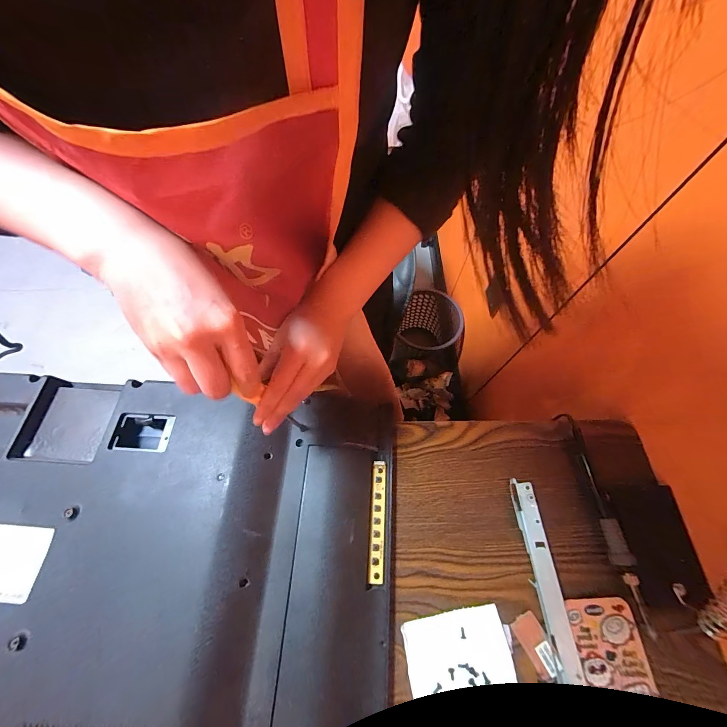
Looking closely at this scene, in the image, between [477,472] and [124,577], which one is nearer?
[124,577]

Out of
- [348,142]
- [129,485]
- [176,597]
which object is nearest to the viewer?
[348,142]

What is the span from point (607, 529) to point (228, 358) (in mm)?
412

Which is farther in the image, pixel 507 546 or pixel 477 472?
pixel 477 472

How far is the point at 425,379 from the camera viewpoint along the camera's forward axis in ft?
3.145

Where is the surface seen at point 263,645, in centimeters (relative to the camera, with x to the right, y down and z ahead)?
(-8.8, 24.9, 27.3)

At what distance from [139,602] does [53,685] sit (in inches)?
2.97

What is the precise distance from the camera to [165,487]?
0.314 meters

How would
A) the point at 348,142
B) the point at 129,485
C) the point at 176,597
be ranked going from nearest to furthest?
1. the point at 348,142
2. the point at 176,597
3. the point at 129,485

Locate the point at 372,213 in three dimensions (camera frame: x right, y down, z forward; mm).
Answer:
(8, -138, 283)

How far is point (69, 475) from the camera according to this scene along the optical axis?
326mm

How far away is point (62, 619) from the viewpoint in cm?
27.1

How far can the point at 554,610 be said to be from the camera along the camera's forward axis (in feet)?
1.003

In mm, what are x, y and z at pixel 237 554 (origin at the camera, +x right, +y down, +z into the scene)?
(-120, 182, 295)

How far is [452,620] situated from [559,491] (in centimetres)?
18.1

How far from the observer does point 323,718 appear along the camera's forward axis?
0.847 feet

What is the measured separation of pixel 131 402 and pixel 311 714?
0.350 metres

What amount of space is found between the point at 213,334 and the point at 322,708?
323 mm

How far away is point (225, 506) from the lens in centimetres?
30.8

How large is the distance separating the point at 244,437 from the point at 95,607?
0.608 ft

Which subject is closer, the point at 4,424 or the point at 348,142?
the point at 348,142

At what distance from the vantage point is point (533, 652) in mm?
297

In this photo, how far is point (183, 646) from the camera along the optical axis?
0.258m
